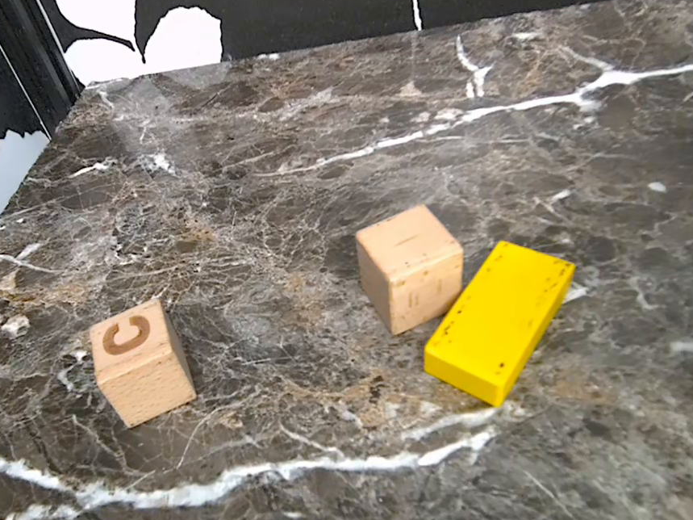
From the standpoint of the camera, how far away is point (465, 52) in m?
0.361

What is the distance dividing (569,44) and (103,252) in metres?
0.285

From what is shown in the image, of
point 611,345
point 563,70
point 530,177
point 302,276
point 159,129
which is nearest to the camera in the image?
point 611,345

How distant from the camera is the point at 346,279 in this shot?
0.787ft

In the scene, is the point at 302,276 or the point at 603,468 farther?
the point at 302,276

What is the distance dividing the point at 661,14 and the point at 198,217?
28.6 centimetres

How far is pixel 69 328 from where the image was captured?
23.9cm

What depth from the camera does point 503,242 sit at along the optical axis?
8.81 inches

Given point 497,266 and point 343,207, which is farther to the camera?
point 343,207

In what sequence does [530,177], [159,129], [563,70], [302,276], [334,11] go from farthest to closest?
1. [334,11]
2. [159,129]
3. [563,70]
4. [530,177]
5. [302,276]

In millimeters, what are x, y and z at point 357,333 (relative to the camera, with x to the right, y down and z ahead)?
(3, 28, 218)

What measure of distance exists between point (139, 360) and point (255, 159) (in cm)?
15.9

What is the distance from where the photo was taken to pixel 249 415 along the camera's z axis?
0.644 ft

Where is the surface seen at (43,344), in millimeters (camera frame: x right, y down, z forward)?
(-143, 37, 234)

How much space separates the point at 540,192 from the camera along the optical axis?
0.263m

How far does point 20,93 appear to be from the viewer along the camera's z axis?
0.419 m

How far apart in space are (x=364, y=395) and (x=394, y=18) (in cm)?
29.8

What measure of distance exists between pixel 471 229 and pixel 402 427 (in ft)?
0.322

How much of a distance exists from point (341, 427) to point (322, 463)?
0.047 feet

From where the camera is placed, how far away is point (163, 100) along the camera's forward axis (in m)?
0.382

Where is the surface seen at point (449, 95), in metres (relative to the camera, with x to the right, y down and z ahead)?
(0.054, -0.084, 0.330)

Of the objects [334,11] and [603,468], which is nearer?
[603,468]

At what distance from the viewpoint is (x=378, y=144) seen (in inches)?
12.14
